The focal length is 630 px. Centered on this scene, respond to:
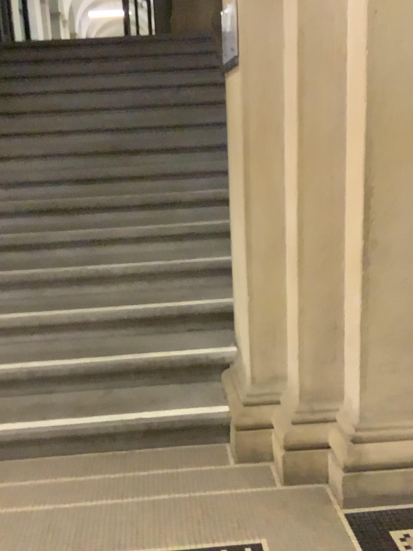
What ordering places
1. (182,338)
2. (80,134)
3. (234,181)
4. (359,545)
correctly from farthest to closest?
(80,134) > (182,338) > (234,181) > (359,545)

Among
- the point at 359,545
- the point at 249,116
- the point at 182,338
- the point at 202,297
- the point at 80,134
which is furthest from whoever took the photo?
the point at 80,134

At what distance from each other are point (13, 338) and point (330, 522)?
1805 millimetres

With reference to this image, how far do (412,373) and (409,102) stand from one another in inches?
37.3

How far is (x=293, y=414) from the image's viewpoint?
2519 millimetres

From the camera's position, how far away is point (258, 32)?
7.60 ft

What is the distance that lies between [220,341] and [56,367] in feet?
2.67

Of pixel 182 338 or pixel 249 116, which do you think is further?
pixel 182 338

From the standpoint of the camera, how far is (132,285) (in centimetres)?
349

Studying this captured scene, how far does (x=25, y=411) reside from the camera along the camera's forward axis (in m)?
2.82

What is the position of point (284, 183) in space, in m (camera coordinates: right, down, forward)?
(0.29, -0.35, 2.40)

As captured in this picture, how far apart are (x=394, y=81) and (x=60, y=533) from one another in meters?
1.91

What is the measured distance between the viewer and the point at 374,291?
7.22ft

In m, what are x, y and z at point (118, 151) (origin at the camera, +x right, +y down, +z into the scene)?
(-0.64, -0.89, 4.51)

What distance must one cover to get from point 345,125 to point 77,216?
2233 millimetres

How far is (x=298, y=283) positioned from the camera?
2455mm

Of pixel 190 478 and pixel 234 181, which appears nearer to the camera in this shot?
pixel 190 478

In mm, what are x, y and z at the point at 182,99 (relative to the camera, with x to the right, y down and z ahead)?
(-193, -1393, 4984)

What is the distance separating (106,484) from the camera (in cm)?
250

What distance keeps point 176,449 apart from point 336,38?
5.77 feet

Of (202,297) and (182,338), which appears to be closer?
(182,338)

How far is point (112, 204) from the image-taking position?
13.3ft

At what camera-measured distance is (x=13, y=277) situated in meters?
3.55
